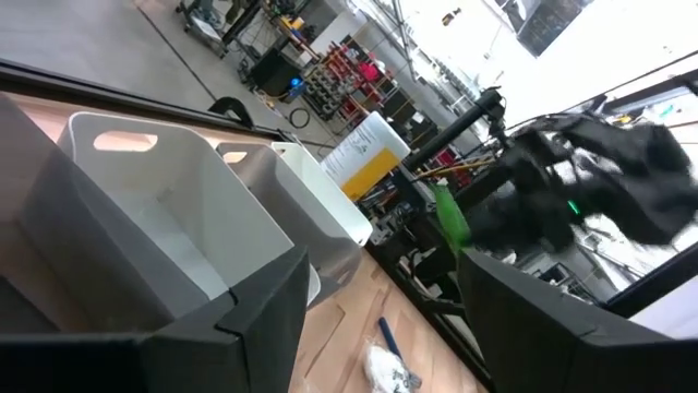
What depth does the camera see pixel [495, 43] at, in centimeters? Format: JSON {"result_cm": 395.7}
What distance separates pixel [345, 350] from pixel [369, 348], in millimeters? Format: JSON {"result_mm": 39}
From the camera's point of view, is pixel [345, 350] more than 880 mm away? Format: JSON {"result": false}
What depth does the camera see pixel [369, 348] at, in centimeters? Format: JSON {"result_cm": 46.9}
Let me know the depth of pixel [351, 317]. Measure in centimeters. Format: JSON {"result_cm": 52.4}
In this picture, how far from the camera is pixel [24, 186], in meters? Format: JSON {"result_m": 0.232}
